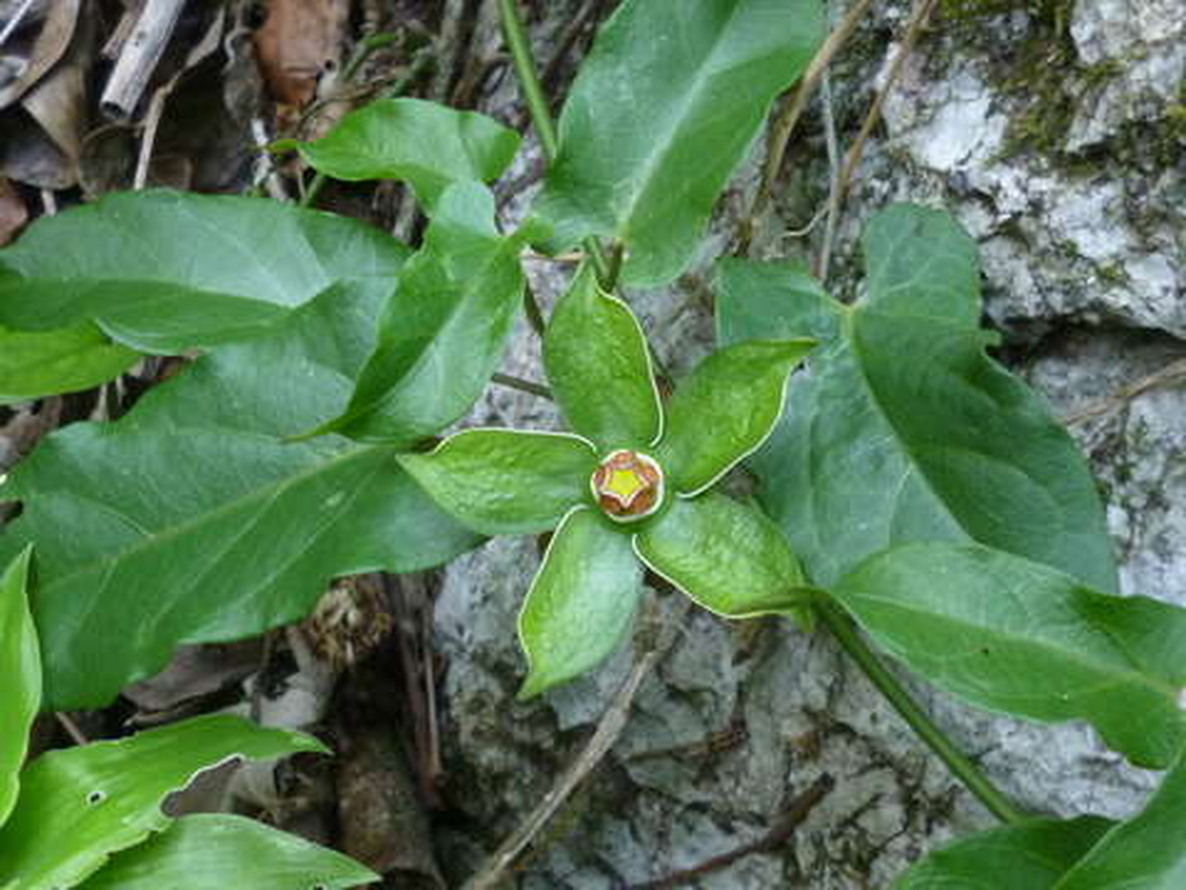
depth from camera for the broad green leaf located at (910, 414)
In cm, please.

Its depth is about 27.8 cm.

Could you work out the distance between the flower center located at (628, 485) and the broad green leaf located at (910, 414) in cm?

4.3 cm or so.

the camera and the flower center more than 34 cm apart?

no

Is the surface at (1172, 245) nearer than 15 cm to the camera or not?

no

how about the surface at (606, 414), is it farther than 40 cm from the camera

no

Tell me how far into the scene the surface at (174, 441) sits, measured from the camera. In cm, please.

Roughly 29.5 cm.

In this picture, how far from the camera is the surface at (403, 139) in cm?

Close to 29.6 cm.

